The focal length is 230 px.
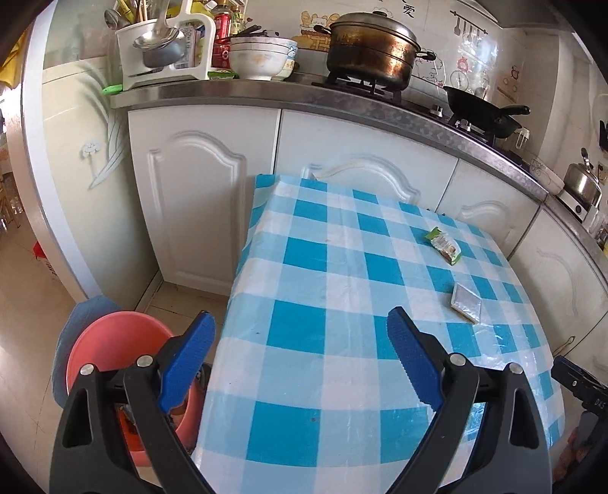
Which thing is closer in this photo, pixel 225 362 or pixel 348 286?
pixel 225 362

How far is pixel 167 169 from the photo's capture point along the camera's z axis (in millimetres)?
496

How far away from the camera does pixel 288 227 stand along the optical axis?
1.140ft

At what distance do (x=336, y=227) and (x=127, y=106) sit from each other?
1.918ft

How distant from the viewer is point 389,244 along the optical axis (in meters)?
0.366

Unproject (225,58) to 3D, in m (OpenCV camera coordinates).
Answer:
(-0.168, -0.428, 0.375)

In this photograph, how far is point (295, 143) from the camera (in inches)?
17.68

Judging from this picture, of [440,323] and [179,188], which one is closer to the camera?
[440,323]

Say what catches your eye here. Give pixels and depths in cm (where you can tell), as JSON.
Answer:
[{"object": "checked table", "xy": [323, 303], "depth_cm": 25.4}, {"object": "pot", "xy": [371, 47]}, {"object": "wok", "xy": [483, 110]}, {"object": "silver packet", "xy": [466, 302], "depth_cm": 28.0}, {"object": "green wrapper", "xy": [444, 244], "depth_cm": 36.9}, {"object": "pink bin", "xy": [110, 342], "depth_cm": 26.1}]

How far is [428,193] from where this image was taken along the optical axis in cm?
48.9

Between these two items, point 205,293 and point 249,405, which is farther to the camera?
point 205,293

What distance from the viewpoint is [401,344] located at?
9.1cm

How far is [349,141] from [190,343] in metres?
0.462

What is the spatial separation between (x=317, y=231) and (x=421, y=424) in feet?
0.962

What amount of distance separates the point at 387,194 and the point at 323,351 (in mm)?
409

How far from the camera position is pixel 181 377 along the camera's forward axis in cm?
7.0

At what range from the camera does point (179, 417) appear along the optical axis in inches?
10.35

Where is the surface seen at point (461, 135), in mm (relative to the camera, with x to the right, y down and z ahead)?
(340, -238, 361)
